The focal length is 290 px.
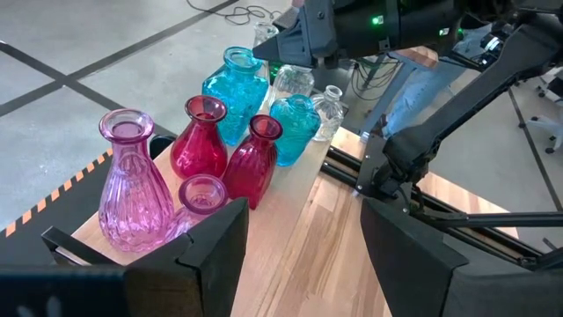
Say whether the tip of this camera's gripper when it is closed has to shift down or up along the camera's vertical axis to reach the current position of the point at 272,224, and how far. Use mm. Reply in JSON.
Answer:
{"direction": "down", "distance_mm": 59}

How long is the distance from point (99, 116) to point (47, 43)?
832mm

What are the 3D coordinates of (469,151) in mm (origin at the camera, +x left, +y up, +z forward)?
(-1722, 82, 2617)

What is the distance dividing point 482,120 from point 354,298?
11.450 ft

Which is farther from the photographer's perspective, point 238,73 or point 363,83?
point 363,83

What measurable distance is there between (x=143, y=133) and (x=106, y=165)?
1.47 m

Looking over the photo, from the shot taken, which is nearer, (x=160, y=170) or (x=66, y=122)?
(x=160, y=170)

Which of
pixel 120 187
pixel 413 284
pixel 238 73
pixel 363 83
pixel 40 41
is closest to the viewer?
pixel 413 284

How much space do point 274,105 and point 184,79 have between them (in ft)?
6.46

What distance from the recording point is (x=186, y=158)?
0.32 m

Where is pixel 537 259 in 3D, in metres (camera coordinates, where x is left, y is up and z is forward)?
(-0.534, -0.207, 0.593)

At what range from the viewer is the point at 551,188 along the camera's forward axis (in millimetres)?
2599

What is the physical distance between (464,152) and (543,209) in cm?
73.3

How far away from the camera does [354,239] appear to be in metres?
0.55

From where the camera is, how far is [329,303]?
45.2cm

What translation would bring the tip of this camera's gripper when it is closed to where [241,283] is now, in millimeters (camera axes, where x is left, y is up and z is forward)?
(53, -107, 182)

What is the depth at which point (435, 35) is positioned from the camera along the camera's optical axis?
0.28 m

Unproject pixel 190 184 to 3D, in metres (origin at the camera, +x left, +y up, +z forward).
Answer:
(0.072, -0.018, 0.221)

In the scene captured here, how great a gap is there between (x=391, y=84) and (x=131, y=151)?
1.51 meters

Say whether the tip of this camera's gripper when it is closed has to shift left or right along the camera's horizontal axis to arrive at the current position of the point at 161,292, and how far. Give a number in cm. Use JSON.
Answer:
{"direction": "left", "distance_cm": 2.9}

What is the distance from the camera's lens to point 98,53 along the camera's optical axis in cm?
203.6

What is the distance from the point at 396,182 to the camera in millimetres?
595

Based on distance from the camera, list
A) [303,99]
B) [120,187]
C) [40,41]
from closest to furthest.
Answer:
[120,187] < [303,99] < [40,41]

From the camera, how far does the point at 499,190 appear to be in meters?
2.35

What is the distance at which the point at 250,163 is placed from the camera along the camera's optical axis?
31.0cm

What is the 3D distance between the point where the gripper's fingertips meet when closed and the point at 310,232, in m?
0.44

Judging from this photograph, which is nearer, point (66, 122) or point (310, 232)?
point (310, 232)
